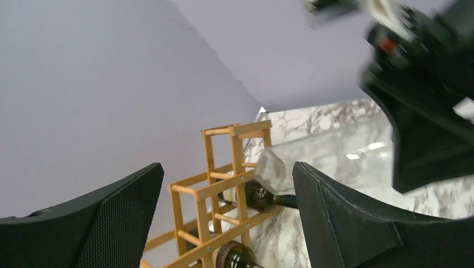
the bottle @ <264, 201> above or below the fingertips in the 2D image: below
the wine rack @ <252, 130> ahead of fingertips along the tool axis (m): 0.28
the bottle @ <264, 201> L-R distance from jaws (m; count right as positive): 0.06
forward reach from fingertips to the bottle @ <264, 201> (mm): 150
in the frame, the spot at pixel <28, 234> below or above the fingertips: below
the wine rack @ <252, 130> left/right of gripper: right
